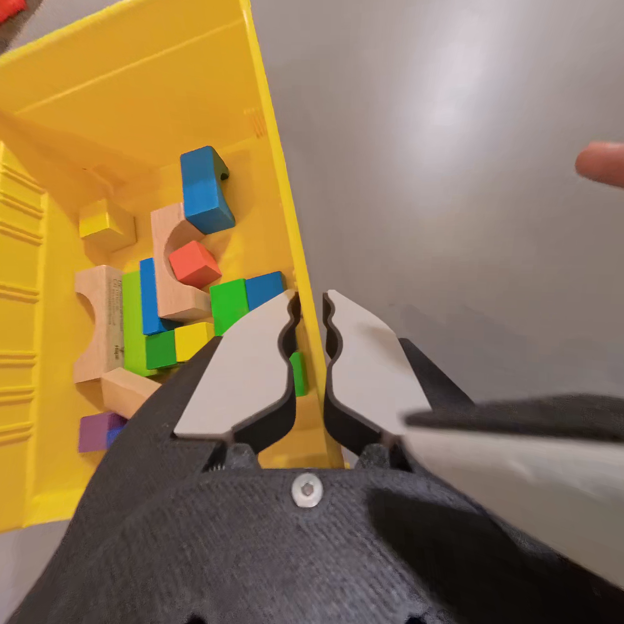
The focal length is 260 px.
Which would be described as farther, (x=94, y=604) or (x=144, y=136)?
(x=144, y=136)

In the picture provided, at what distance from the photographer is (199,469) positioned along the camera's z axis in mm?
56

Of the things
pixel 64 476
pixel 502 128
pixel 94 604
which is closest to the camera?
pixel 94 604

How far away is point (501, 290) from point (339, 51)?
265 mm

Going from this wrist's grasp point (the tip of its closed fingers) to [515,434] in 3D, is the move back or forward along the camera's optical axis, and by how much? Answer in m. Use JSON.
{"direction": "back", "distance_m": 0.105}

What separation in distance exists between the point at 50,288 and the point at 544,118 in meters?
0.399

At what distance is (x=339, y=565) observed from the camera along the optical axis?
0.041 metres

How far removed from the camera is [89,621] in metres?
0.036

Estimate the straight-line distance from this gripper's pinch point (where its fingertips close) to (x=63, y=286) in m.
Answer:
0.206

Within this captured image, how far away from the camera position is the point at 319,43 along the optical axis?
256 mm

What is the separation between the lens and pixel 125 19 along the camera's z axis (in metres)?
0.163

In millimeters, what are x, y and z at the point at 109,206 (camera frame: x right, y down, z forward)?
(-176, -92, 228)

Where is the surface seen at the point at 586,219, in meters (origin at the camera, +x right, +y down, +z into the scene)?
(0.190, -0.064, 0.182)

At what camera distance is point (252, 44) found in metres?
0.140

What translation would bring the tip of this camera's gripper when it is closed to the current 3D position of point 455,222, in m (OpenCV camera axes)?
(0.110, -0.058, 0.055)

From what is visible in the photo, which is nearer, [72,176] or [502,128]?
[502,128]

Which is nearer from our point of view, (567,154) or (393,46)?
(567,154)

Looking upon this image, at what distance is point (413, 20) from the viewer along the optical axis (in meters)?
0.240

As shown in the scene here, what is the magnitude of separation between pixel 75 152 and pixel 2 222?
9.0 cm

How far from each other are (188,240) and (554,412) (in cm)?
24.4

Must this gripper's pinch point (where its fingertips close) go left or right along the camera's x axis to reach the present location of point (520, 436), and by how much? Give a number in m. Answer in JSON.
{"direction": "right", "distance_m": 0.032}

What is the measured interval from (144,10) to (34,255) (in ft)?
0.595

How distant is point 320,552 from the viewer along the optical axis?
42mm

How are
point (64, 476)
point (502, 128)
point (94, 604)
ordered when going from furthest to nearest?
point (502, 128)
point (64, 476)
point (94, 604)

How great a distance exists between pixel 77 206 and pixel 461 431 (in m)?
0.322

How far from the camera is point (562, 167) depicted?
0.191 metres

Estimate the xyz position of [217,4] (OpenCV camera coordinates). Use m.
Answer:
(-0.059, -0.192, 0.163)
